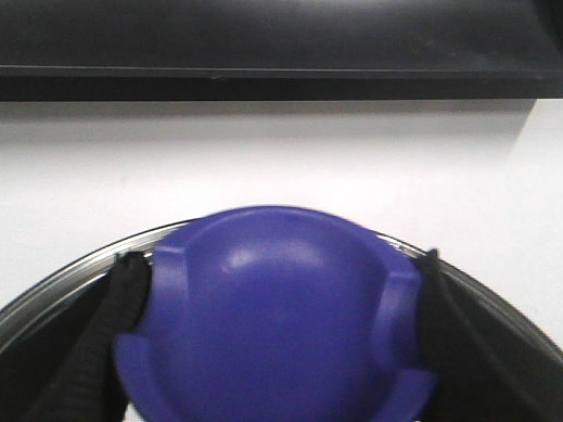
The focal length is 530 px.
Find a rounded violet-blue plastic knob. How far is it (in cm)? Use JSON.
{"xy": [280, 316], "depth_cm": 11.2}
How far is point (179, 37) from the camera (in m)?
0.358
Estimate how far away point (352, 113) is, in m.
0.453
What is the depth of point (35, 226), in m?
0.402
